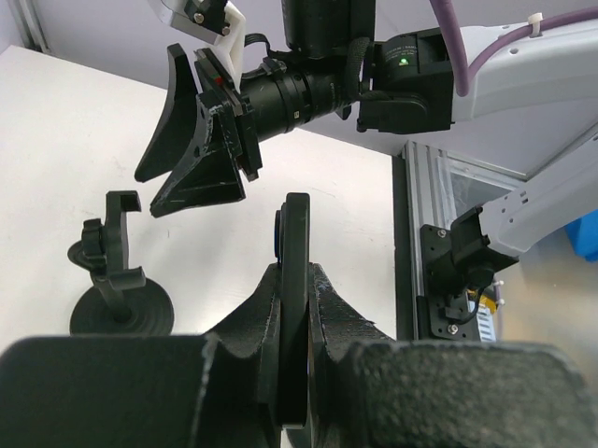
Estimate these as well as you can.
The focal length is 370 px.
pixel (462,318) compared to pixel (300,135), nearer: Pixel (462,318)
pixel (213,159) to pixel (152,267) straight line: 9.8 inches
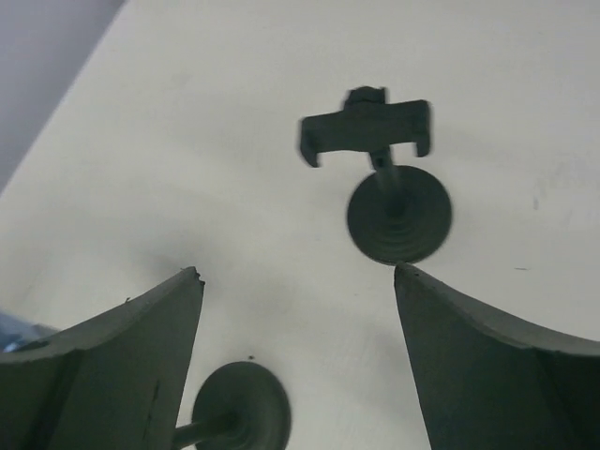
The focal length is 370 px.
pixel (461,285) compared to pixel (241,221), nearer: Pixel (461,285)
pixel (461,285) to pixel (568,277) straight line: 3.5 inches
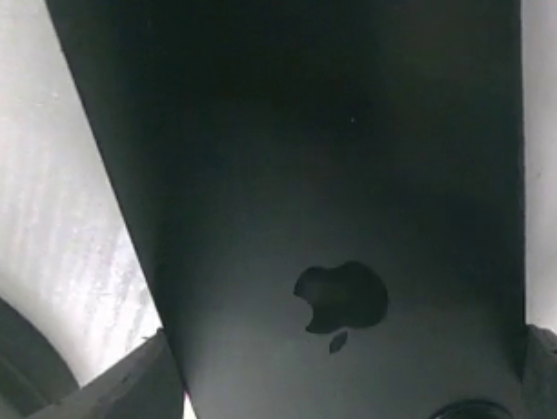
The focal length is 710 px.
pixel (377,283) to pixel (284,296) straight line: 0.7 inches
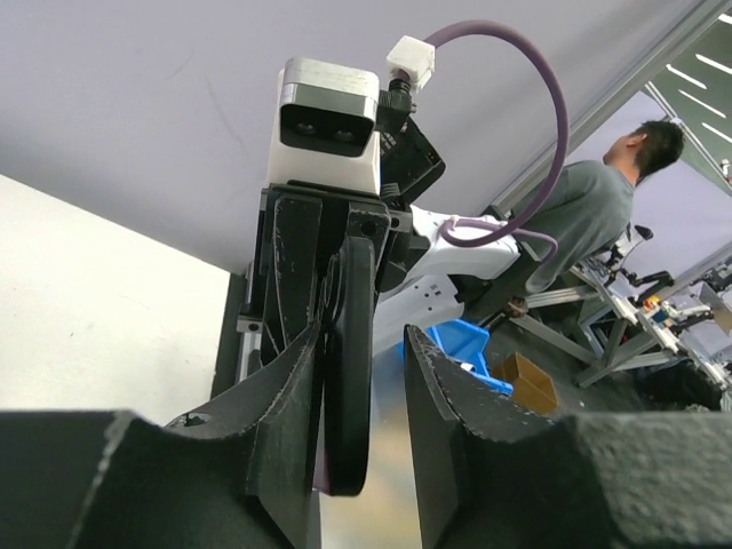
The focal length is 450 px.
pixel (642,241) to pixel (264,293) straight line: 130.0 inches
